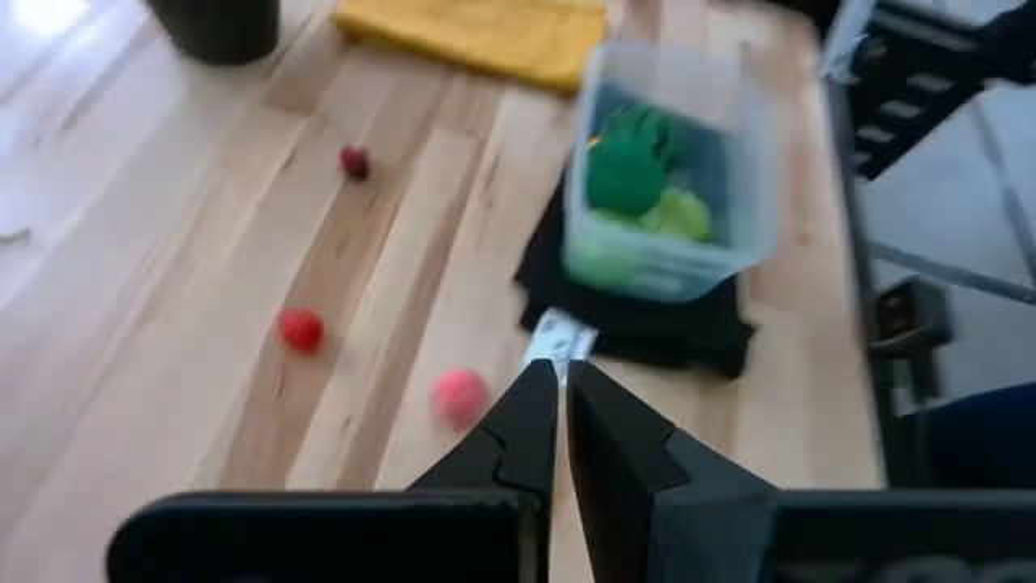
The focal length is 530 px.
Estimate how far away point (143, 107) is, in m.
0.366
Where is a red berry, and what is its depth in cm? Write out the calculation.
Location: (300, 324)
Edges: (280, 330), (322, 330)
Size in pixels = 322 − 280 = 42 px
Physical size ≈ 2.3 cm
Depth = focal length × physical size ÷ size in pixels = 530 × 2.3 ÷ 42 = 29.0 cm
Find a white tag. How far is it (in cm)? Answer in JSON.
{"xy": [562, 337], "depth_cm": 34.3}
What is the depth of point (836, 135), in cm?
51.6
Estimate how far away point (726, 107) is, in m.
0.387
